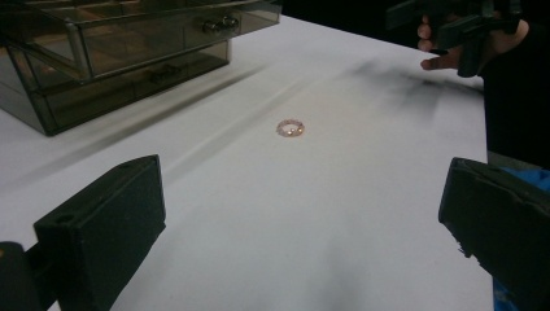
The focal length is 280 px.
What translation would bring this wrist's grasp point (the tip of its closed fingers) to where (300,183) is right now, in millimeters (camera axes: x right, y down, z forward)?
(10, 14, 103)

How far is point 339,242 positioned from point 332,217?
0.80 inches

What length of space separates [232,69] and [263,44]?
12.5 cm

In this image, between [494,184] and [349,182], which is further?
[349,182]

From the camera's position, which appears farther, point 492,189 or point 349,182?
point 349,182

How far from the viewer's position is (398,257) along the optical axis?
0.578 feet

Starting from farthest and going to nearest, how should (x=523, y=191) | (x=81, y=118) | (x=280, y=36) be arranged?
(x=280, y=36)
(x=81, y=118)
(x=523, y=191)

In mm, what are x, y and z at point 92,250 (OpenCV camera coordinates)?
(-38, 20, 58)

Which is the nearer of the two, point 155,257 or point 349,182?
point 155,257

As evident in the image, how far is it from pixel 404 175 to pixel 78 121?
0.920ft

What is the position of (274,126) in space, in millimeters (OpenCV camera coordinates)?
(-1, -29, 274)

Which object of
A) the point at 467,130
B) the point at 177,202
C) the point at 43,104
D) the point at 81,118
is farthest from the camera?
the point at 467,130

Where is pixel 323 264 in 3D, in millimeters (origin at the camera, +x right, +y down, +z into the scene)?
(29, 64, 165)

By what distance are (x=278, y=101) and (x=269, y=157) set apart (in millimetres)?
101

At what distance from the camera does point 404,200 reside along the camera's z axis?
8.54 inches

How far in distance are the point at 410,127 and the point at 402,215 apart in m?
0.14

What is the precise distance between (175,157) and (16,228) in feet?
0.33

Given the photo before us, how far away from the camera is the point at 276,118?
28.6cm

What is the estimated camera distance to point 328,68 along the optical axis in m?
0.42

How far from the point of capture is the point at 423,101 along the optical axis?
0.36 m

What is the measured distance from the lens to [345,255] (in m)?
0.17

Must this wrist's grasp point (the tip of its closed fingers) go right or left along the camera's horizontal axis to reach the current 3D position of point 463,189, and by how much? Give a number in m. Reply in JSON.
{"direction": "right", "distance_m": 0.043}

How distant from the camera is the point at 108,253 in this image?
0.06 metres

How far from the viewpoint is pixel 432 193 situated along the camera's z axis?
228 millimetres

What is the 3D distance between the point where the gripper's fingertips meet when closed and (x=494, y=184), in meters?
0.06

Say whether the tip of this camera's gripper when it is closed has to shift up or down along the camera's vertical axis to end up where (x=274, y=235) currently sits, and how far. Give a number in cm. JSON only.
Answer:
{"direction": "down", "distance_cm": 4.2}

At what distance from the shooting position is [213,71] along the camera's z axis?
0.36m
